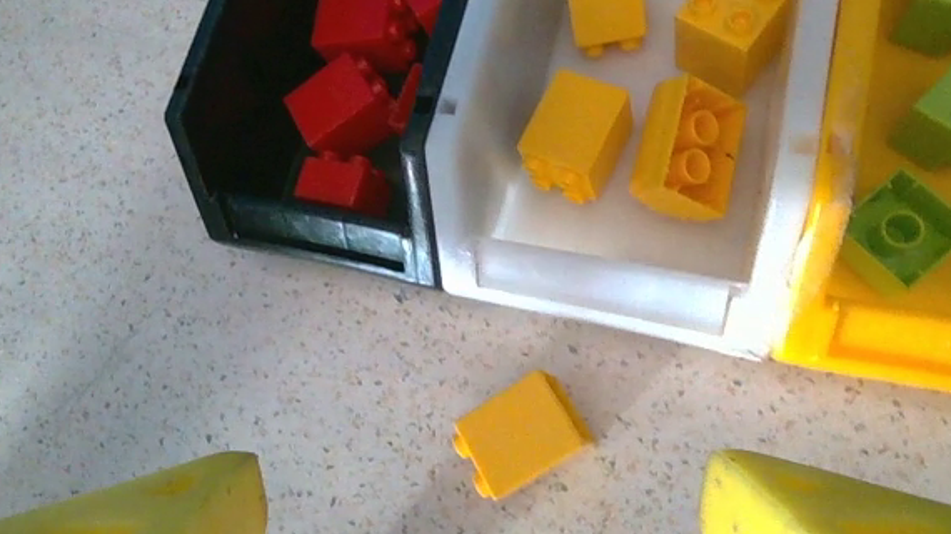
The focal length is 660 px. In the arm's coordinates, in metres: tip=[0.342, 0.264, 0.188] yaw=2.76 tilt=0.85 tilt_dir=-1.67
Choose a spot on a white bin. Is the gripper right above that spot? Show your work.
White bin: pixel (636, 279)
Where the gripper would land: (615, 480)
Gap right in the picture ≈ 0.017 m
Gap up in the picture ≈ 0.066 m
Picture right, in the arm's axes = (cos(yaw), sin(yaw)) = (cos(2.76), sin(2.76)) = (-0.928, 0.372)
Picture up, in the arm's axes = (-sin(yaw), cos(yaw)) = (-0.372, -0.928)
Move = gap right * picture right + gap up * picture up = 0.017 * (-0.928, 0.372) + 0.066 * (-0.372, -0.928) = (-0.040, -0.055) m
New position = tip + move = (0.342, 0.264) + (-0.040, -0.055) = (0.302, 0.209) m
Length of the move = sqrt((-0.040)^2 + (-0.055)^2) = 0.068 m
Lined up (within 0.02 m)? 0.068 >= 0.02, so no
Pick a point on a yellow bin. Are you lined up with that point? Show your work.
Yellow bin: pixel (895, 337)
Where the gripper would land: (615, 480)
Gap right in the picture ≈ 0.092 m
Gap up in the picture ≈ 0.041 m
Picture right, in the arm's axes = (cos(yaw), sin(yaw)) = (cos(2.76), sin(2.76)) = (-0.928, 0.372)
Picture up, in the arm's axes = (-sin(yaw), cos(yaw)) = (-0.372, -0.928)
Move = gap right * picture right + gap up * picture up = 0.092 * (-0.928, 0.372) + 0.041 * (-0.372, -0.928) = (-0.101, -0.004) m
New position = tip + move = (0.342, 0.264) + (-0.101, -0.004) = (0.241, 0.260) m
Length of the move = sqrt((-0.101)^2 + (-0.004)^2) = 0.101 m
Lined up (within 0.02 m)? 0.101 >= 0.02, so no
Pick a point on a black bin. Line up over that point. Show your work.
Black bin: pixel (219, 196)
Where the gripper would land: (615, 480)
Gap right in the picture ≈ -0.158 m
Gap up in the picture ≈ 0.119 m
Picture right, in the arm's axes = (cos(yaw), sin(yaw)) = (cos(2.76), sin(2.76)) = (-0.928, 0.372)
Picture up, in the arm's axes = (-sin(yaw), cos(yaw)) = (-0.372, -0.928)
Move = gap right * picture right + gap up * picture up = -0.158 * (-0.928, 0.372) + 0.119 * (-0.372, -0.928) = (0.102, -0.169) m
New position = tip + move = (0.342, 0.264) + (0.102, -0.169) = (0.444, 0.095) m
Length of the move = sqrt(0.102^2 + (-0.169)^2) = 0.197 m
Already lined up (within 0.02 m)? 0.197 >= 0.02, so no
